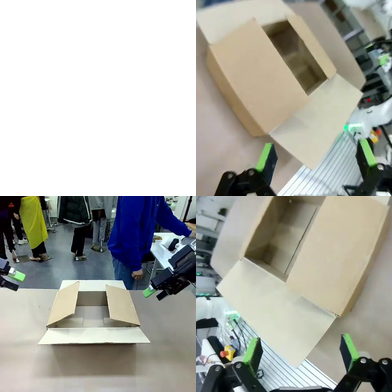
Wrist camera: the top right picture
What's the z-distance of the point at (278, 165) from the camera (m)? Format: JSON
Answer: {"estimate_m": 0.412}
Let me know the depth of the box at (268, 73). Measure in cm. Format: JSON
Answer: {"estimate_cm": 31.8}
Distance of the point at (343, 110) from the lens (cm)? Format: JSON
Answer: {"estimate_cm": 43.2}
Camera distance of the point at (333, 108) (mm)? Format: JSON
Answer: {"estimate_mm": 426}
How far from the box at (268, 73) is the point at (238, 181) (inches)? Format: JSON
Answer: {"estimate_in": 10.0}
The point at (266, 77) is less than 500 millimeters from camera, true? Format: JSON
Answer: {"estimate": true}
